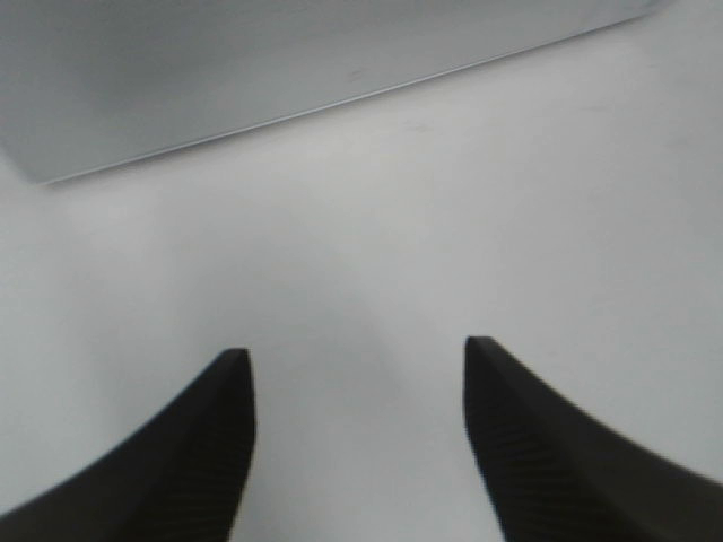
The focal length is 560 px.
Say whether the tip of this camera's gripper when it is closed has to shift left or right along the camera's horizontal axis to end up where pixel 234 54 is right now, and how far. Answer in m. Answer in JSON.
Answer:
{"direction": "left", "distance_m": 0.054}

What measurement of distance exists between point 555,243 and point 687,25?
24.0 centimetres

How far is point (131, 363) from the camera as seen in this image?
0.906 ft

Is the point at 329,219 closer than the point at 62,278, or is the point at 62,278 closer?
the point at 62,278

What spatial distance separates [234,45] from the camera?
0.773 feet

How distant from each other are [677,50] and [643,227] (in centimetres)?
16.4

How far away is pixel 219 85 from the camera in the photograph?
0.259m

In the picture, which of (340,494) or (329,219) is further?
(329,219)

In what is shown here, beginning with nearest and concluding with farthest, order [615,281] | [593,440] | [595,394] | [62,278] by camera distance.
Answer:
[593,440]
[62,278]
[595,394]
[615,281]

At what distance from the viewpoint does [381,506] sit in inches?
10.93

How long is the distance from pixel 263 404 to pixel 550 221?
208mm

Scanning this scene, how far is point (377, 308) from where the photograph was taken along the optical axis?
0.311m

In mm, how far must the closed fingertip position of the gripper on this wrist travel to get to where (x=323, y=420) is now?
175

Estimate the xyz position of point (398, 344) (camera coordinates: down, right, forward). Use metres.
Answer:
(0.054, 0.021, 0.307)

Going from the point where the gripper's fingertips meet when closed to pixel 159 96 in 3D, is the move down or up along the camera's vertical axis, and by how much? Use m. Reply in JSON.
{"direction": "up", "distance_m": 0.099}

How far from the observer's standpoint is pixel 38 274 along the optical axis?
281 mm

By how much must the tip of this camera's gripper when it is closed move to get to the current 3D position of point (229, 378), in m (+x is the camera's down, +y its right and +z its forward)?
(-0.007, -0.024, -0.019)

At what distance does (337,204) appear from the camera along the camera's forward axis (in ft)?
1.077

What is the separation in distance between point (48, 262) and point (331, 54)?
6.94 inches

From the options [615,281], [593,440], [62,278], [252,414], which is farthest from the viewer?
[615,281]

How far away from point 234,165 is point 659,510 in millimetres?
293

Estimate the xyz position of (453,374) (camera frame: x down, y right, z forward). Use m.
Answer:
(0.071, 0.052, 0.307)

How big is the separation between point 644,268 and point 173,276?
0.286m

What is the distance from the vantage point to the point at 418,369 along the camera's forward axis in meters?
0.304

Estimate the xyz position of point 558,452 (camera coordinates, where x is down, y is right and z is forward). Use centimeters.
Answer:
(2.8, 2.7, 7.6)

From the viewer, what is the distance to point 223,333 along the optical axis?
29.0cm

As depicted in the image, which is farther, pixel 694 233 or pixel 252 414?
pixel 694 233
